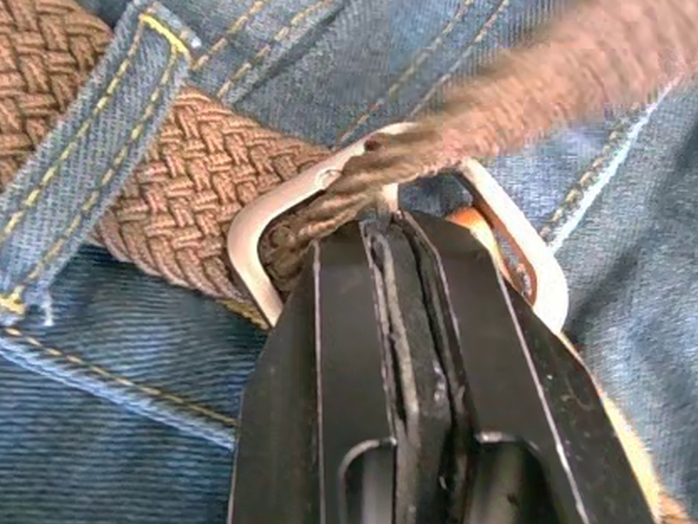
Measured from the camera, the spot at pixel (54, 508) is 8.9 centimeters away.
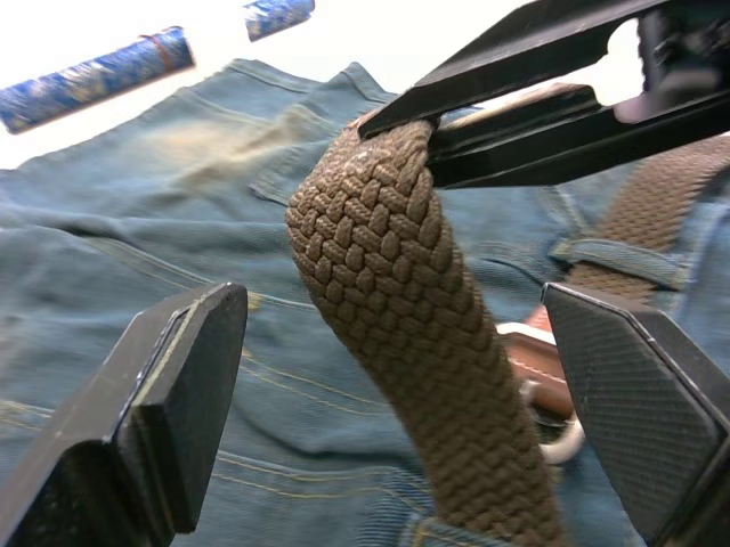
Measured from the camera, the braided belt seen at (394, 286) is 9.3 centimeters away.
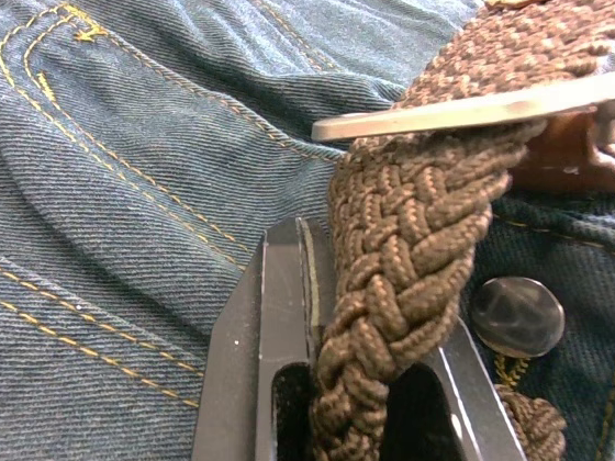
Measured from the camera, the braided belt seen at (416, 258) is 5.5 centimeters away.
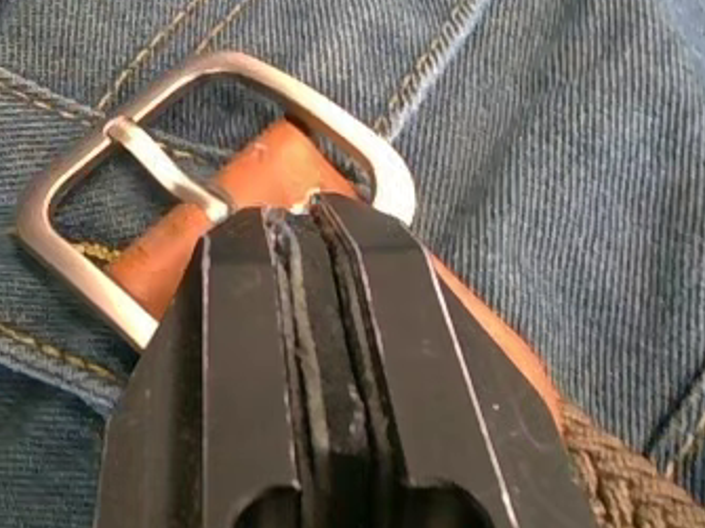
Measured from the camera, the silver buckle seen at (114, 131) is 11.5 centimeters away.
